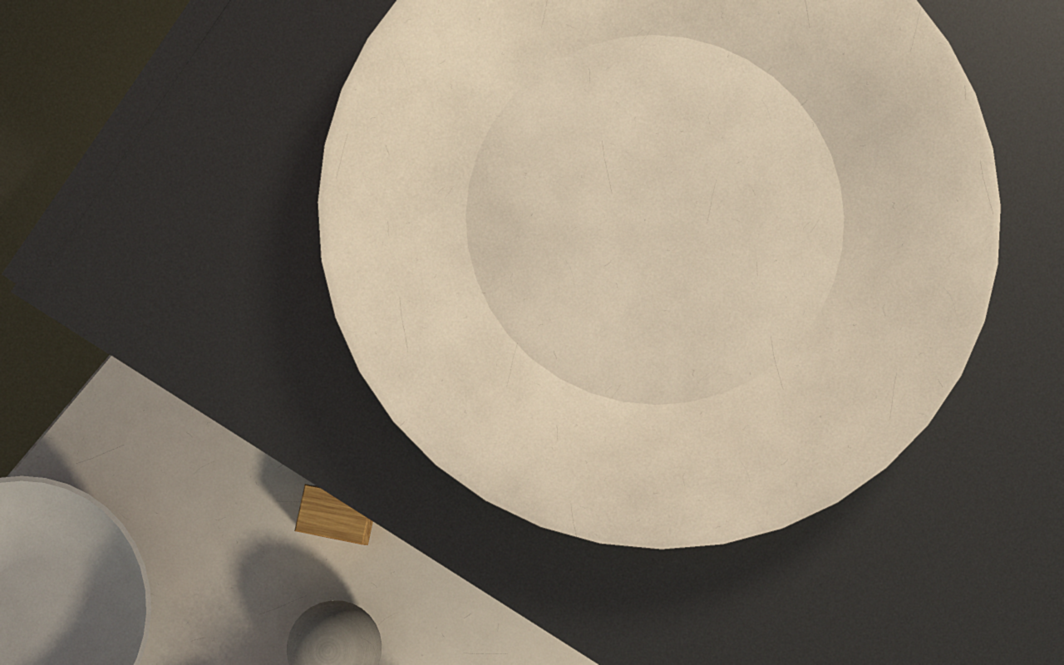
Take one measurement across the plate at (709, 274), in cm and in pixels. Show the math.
Actual size ≈ 23.1 cm
Opposite edges: (325, 274), (994, 274)
Size in pixels = 994 - 325 = 669 px
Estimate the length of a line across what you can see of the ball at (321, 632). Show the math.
Actual size ≈ 5.2 cm
Opposite edges: (290, 632), (378, 632)
Size in pixels = 378 - 290 = 88 px
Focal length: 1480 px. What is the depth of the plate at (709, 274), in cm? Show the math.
Distance = focal length · actual size / size in pixels = 1480 · 23.1 / 669 = 51.1 cm
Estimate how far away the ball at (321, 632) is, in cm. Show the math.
Distance = focal length · actual size / size in pixels = 1480 · 5.2 / 88 = 87.5 cm
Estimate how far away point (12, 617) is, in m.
0.915
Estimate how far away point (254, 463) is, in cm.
93.4
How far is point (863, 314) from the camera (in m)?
0.522
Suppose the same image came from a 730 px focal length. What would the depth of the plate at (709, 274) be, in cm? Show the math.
Distance = focal length · actual size / size in pixels = 730 · 23.1 / 669 = 25.2 cm
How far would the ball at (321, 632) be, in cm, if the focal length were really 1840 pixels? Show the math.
Distance = focal length · actual size / size in pixels = 1840 · 5.2 / 88 = 108.7 cm
